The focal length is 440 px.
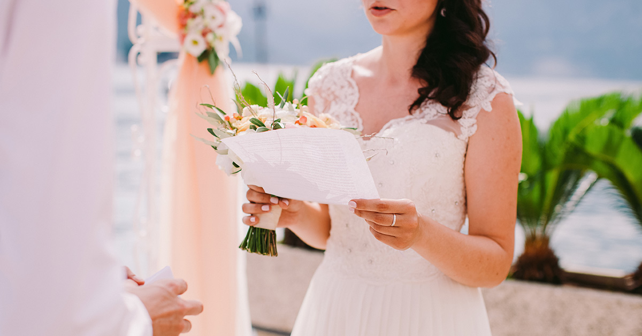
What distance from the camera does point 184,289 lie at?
881 mm

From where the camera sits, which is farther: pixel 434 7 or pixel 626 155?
pixel 626 155

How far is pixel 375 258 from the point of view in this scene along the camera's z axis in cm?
147

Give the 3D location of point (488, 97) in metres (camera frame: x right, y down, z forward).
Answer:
(0.51, -0.22, 1.36)

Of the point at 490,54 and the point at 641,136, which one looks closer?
the point at 490,54

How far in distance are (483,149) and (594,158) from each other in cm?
256

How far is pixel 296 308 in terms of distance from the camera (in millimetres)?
3830

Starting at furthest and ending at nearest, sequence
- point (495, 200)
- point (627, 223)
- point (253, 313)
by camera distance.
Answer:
point (627, 223) > point (253, 313) > point (495, 200)

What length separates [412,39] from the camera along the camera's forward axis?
155 cm

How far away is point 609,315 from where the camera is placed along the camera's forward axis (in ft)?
10.2

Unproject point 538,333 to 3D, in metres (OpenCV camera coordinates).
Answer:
(1.58, 1.20, 3.22)

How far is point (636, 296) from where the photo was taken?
3252mm

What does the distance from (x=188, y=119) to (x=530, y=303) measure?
278cm

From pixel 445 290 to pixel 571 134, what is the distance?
263cm

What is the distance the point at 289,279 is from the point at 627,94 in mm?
3178

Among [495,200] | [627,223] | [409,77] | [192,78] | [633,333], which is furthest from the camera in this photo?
[627,223]

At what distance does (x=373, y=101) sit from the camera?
1.58m

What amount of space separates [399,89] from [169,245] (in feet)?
5.26

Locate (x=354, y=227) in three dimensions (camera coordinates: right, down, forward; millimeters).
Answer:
(115, 202, 1504)

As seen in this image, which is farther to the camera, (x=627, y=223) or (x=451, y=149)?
(x=627, y=223)

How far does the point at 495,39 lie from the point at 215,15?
1445 millimetres

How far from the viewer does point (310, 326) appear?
4.99 feet

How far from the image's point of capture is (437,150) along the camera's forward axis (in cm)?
137
